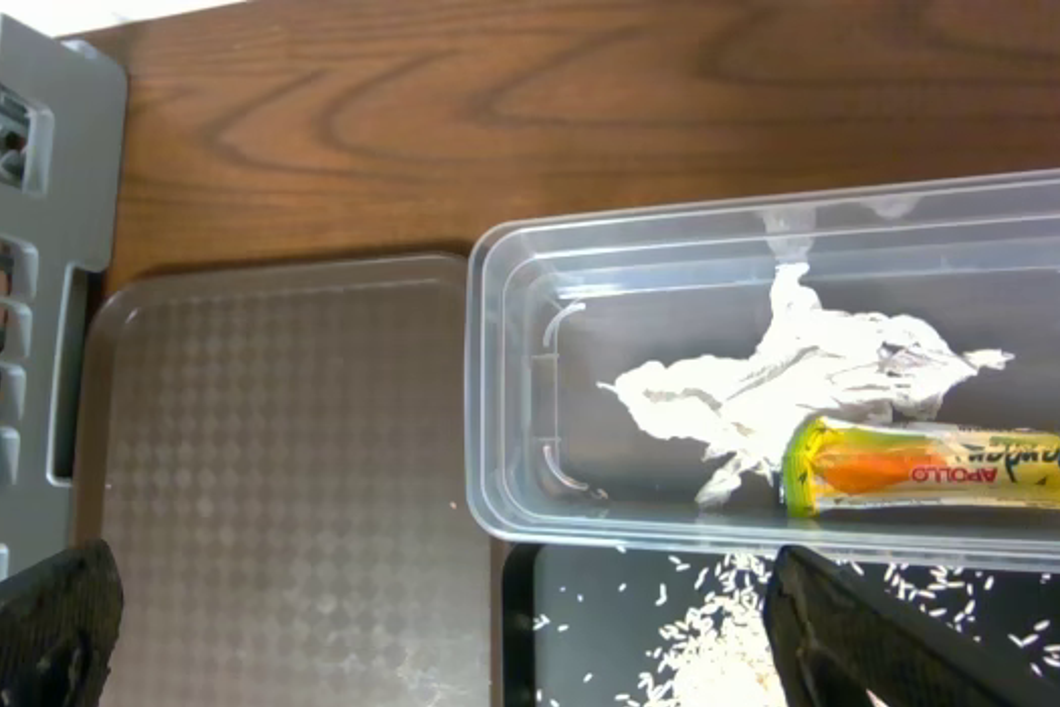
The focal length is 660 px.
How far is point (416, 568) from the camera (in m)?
0.373
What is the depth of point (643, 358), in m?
0.348
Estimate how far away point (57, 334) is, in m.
0.437
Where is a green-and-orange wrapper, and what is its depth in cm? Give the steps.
Position in the image: (859, 465)
Opposite edges: (933, 425), (933, 503)
Apparent span = 503 − 425 = 78 px
Physical span ≈ 3.4 cm
Depth = focal length × physical span ÷ apparent span = 660 × 3.4 ÷ 78 = 28.8 cm
